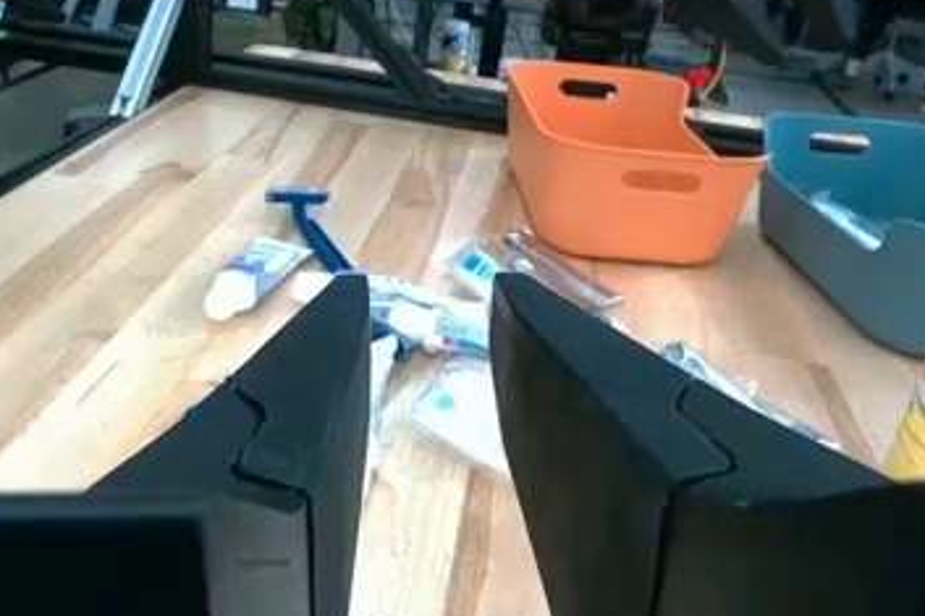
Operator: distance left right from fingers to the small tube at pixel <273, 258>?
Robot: Left 6.1cm.
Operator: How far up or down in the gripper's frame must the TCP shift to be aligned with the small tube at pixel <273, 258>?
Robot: Down 14.9cm.
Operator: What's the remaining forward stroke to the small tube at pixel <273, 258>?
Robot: Approx. 33.1cm.
